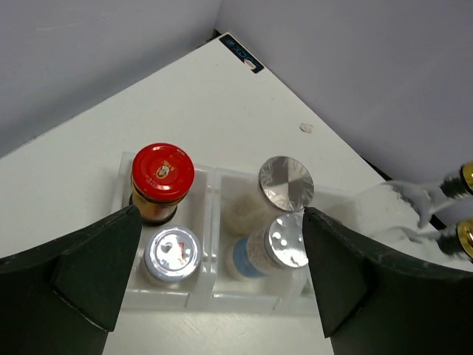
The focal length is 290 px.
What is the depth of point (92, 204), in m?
0.40
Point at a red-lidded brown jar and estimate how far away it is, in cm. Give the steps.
Pixel: (163, 171)
Edges: (131, 183), (191, 184)
Span in the image = √((191 − 131)² + (184 − 183)²) = 60 px
Real span ≈ 6.1 cm
Depth = focal length × real span / span in the image = 290 × 6.1 / 60 = 29.5 cm
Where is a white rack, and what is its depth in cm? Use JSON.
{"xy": [286, 292], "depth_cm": 39.9}
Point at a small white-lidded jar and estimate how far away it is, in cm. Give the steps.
Pixel: (173, 251)
Edges: (147, 245), (196, 269)
Span in the image = √((196 − 147)² + (269 − 245)²) = 55 px
Real span ≈ 6.0 cm
Depth = focal length × real span / span in the image = 290 × 6.0 / 55 = 31.6 cm
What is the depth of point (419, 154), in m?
0.56
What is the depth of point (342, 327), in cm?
9.5
